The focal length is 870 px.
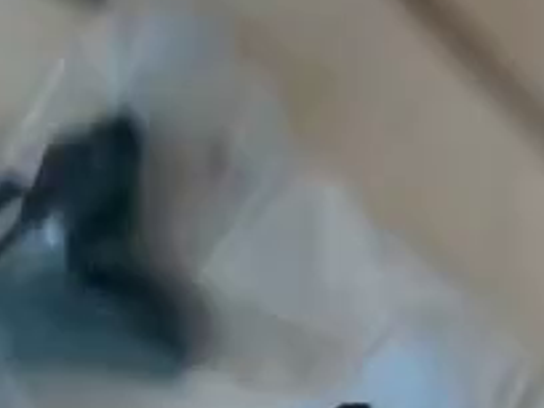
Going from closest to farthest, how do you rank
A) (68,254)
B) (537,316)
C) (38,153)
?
(537,316) → (68,254) → (38,153)

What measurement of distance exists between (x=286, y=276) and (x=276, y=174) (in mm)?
23

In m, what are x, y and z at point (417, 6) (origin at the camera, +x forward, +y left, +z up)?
(0.179, -0.030, 0.040)

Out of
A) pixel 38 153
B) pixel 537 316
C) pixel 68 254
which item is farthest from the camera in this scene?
pixel 38 153

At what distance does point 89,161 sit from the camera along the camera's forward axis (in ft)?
0.72

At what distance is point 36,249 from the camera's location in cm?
22.5

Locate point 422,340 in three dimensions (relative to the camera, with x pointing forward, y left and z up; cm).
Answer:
(15.9, -2.8, -2.6)

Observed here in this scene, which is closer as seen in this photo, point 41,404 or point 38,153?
point 41,404

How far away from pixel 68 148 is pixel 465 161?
0.354 feet

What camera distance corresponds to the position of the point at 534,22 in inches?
6.36

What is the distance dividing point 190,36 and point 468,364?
109mm

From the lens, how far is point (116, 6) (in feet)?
0.78

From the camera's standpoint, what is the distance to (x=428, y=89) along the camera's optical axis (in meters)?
0.17

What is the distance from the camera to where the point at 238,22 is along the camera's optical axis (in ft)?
0.68

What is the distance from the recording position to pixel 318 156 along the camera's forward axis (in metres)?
0.18

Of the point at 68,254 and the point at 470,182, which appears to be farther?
the point at 68,254

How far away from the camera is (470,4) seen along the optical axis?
0.562ft

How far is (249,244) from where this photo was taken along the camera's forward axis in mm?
190

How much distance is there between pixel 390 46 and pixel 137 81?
0.236ft

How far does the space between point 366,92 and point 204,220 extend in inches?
1.87

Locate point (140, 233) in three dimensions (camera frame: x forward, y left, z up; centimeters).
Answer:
(21.1, 3.0, -0.7)
